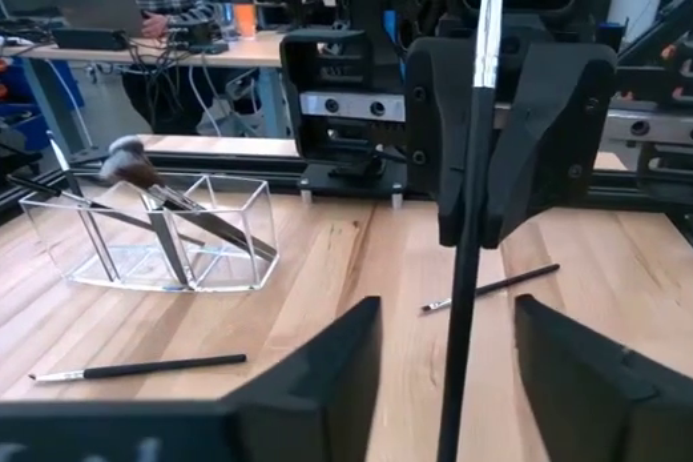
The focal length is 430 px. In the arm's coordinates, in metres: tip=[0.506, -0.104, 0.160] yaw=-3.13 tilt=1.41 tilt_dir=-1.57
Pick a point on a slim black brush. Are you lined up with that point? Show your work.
Slim black brush: pixel (471, 229)
Going straight down, the gripper lands at: (450, 318)
Error right in the image: about 0.003 m
Error up in the image: about 0.006 m
Image right, in the arm's axes = (cos(yaw), sin(yaw)) = (cos(-3.13), sin(-3.13)) = (-1.000, -0.012)
Image up, in the arm's axes = (-sin(yaw), cos(yaw)) = (0.012, -1.000)
Move = error right * image right + error up * image up = 0.003 * (-1.000, -0.012) + 0.006 * (0.012, -1.000) = (-0.003, -0.006) m
Target = tip + move = (0.506, -0.104) + (-0.003, -0.006) = (0.503, -0.110) m
Length of the move = sqrt((-0.003)^2 + (-0.006)^2) = 0.007 m
Lined up (within 0.02 m)? 0.007 < 0.02, so yes
